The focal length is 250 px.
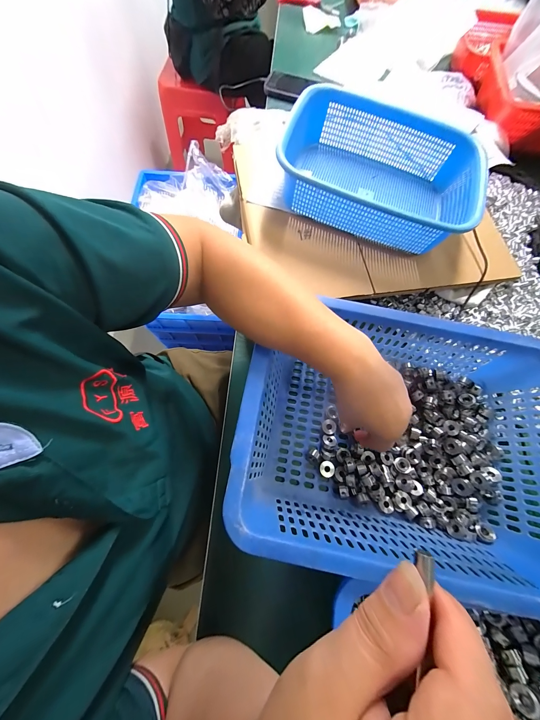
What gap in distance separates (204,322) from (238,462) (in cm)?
67.0

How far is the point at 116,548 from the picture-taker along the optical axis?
0.20 metres

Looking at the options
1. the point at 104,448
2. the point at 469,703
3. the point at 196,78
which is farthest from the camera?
the point at 196,78

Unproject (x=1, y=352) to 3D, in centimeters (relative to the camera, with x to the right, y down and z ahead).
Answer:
(-15.1, -0.4, 14.1)

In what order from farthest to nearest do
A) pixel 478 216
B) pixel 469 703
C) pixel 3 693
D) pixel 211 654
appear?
pixel 478 216
pixel 211 654
pixel 3 693
pixel 469 703

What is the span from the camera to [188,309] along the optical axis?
807 millimetres

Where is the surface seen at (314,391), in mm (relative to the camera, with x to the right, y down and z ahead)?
(68, 48, 377)

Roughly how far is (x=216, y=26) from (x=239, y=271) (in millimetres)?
1125

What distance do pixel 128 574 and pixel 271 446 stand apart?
0.19 meters

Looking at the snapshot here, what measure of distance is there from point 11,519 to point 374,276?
436 millimetres

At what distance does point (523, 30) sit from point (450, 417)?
76.2cm

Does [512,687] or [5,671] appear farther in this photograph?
[512,687]

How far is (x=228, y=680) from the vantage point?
18.6cm

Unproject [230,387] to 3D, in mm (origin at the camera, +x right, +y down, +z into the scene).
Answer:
(-60, 41, 375)

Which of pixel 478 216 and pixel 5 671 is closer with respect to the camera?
pixel 5 671

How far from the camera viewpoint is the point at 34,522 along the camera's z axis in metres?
0.15

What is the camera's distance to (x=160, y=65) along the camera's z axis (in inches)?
38.93

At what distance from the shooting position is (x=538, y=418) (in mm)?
293

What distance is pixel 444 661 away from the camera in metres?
0.09

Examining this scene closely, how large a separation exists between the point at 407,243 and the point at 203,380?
0.41 m

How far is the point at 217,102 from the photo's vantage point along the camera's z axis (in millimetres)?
994

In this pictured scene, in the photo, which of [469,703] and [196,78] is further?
[196,78]

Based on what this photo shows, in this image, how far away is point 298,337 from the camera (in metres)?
0.23
